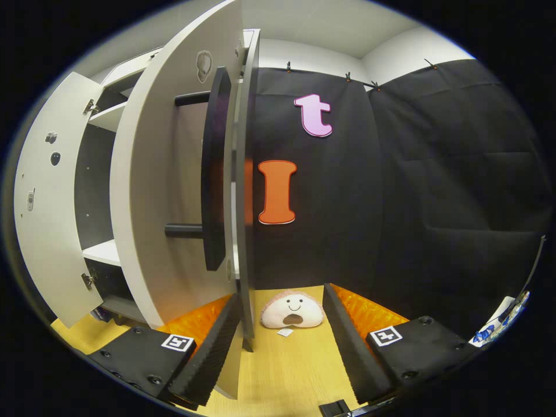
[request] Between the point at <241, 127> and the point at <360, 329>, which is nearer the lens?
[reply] the point at <360, 329>
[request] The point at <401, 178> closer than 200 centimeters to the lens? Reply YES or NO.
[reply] YES
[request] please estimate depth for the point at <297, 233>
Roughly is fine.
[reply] 86 centimeters
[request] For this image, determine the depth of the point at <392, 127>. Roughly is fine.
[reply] 79 centimeters
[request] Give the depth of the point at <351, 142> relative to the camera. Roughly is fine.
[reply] 86 centimeters
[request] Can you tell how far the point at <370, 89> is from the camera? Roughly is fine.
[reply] 88 centimeters
